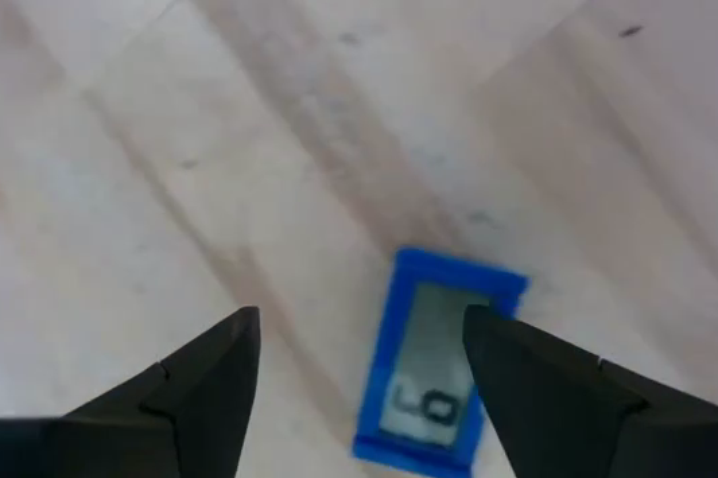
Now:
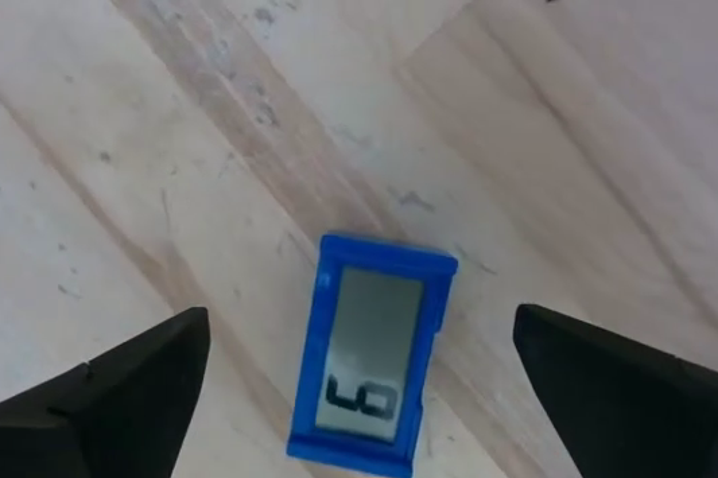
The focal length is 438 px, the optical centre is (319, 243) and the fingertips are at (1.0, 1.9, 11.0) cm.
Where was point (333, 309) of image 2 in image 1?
[405, 320]
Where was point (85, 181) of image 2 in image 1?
[170, 188]
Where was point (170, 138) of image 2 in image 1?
[252, 150]
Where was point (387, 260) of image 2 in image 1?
[459, 275]
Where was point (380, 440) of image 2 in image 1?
[440, 445]
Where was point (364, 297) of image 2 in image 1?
[434, 309]
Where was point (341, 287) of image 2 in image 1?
[414, 300]
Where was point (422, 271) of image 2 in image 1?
[491, 288]
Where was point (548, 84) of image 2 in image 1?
[621, 111]
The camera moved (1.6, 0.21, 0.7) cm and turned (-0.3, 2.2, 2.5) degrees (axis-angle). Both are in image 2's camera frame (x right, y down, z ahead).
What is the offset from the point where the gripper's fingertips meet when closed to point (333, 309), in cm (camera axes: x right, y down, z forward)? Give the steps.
Same point in image 1: (405, 320)
Lens distortion: small
Without the rotation = (405, 320) rotated by (0.3, -2.2, -2.5) degrees = (391, 314)
Disparity in x = 391 - 333 = 58 px
Pixels from centre = 391 - 319 = 72 px
Depth = (focal length × move right - pixels from centre × move ahead) / disparity = (438 × 1.6 - 72 × 0.7) / 58 = (700.8 - 50.4) / 58 = 650.4 / 58 = 11.2 cm
Right of the camera = (x - centre x) × depth / focal length = (333 - 319) × 11.2 / 438 = 0.4 cm
Down from the camera = (y - centre y) × depth / focal length = (309 - 243) × 11.2 / 438 = 1.7 cm
From the fingertips = (right, down, depth) - fingertips = (0.4, 1.7, 11.2) - (1.0, 1.9, 11.0) = (-0.6, -0.2, 0.2) cm
Between the fingers? yes
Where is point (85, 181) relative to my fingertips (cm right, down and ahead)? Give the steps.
Same point in image 1: (170, 188)
Lens distortion: small
Without the rotation = (170, 188) rotated by (0.3, -2.2, -2.5) degrees = (149, 192)
Disparity in x = 149 - 85 = 64 px
Pixels from centre = 149 - 319 = -170 px
Depth = (focal length × move right - pixels from centre × move ahead) / disparity = (438 × 1.6 - (-170) × 0.7) / 64 = (700.8 - (-119)) / 64 = 819.8 / 64 = 12.8 cm
Right of the camera = (x - centre x) × depth / focal length = (85 - 319) × 12.8 / 438 = -6.8 cm
Down from the camera = (y - centre y) × depth / focal length = (181 - 243) × 12.8 / 438 = -1.8 cm
From the fingertips = (right, down, depth) - fingertips = (-6.8, -1.8, 12.8) - (1.0, 1.9, 11.0) = (-7.8, -3.7, 1.8) cm
Between the fingers? no
